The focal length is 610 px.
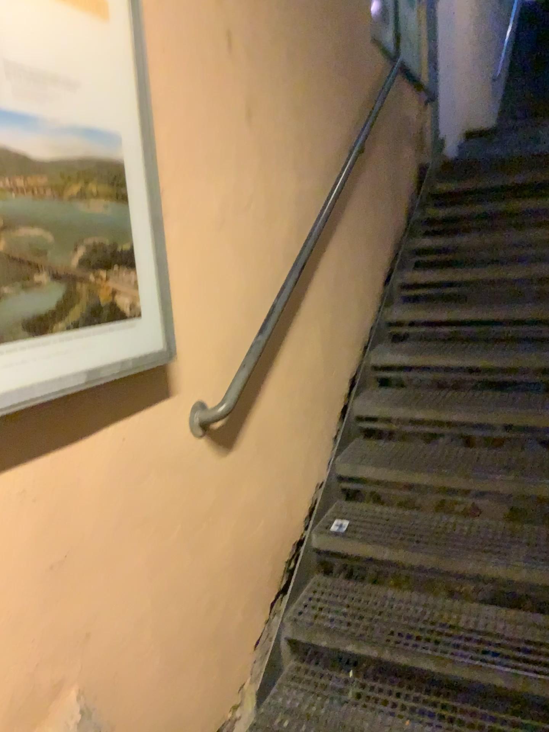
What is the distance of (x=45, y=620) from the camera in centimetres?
116

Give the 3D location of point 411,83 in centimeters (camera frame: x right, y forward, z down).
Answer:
(87, 383, -174)

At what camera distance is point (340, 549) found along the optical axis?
80.8 inches

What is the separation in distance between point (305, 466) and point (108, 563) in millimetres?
1080

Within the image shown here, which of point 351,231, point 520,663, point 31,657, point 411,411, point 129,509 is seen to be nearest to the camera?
point 31,657

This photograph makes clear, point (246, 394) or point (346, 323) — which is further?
point (346, 323)

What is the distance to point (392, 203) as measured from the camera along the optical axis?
340 cm

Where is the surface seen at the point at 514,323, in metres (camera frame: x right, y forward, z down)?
(1.11, 2.79, -0.16)

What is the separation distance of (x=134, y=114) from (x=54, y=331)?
51cm

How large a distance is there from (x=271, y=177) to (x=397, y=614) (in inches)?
58.9

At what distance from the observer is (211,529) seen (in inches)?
67.2

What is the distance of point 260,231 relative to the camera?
1.97 metres

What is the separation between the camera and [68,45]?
112 cm

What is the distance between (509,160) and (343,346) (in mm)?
2141

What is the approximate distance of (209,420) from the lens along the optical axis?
1.66 metres

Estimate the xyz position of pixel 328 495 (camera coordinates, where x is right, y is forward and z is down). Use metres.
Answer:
(0.21, 2.33, 0.53)

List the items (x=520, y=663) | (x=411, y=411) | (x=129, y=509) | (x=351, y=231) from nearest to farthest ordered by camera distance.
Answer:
1. (x=129, y=509)
2. (x=520, y=663)
3. (x=411, y=411)
4. (x=351, y=231)

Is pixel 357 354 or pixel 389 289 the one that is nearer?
pixel 357 354

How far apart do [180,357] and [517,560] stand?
1294 mm

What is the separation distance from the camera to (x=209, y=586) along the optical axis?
1692 mm

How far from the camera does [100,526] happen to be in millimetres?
1306

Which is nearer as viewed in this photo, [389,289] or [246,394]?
[246,394]

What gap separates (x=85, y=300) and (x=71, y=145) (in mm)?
291
